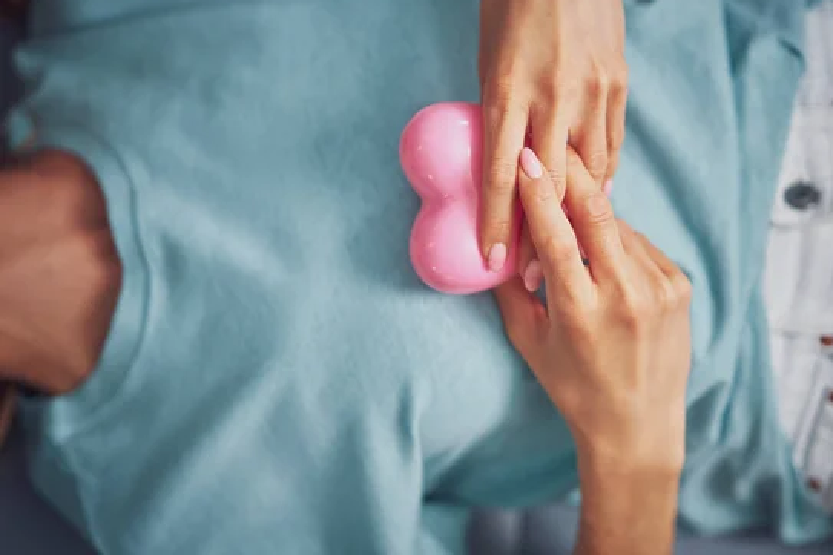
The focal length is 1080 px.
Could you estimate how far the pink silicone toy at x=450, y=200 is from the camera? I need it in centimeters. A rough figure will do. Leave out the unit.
50
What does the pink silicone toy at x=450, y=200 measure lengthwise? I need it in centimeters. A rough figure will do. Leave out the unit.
9
